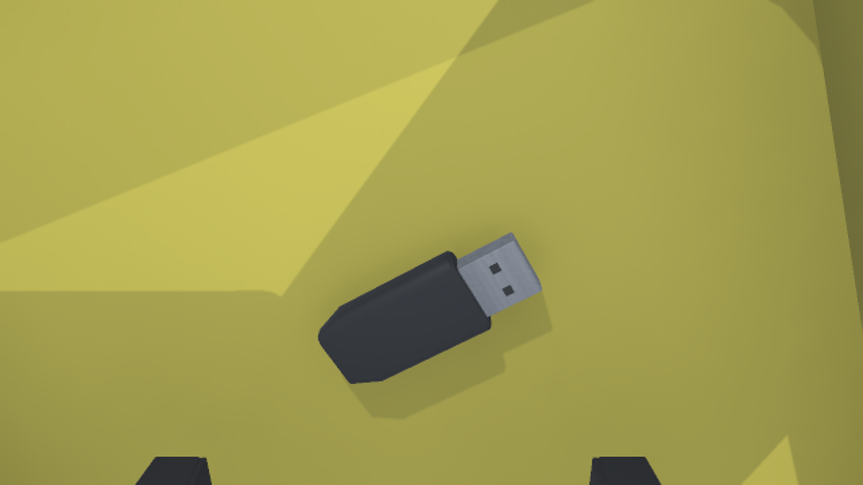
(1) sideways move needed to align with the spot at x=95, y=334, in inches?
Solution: 2.5 in left
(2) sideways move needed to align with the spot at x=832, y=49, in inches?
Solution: 2.8 in right
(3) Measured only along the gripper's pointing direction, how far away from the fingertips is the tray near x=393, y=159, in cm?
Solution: 1.8 cm
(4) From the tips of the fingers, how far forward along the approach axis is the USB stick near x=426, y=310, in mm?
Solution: 10 mm
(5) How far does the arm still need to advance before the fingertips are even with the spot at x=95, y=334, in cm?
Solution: 1.7 cm
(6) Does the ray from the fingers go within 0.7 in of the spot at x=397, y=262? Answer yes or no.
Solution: No
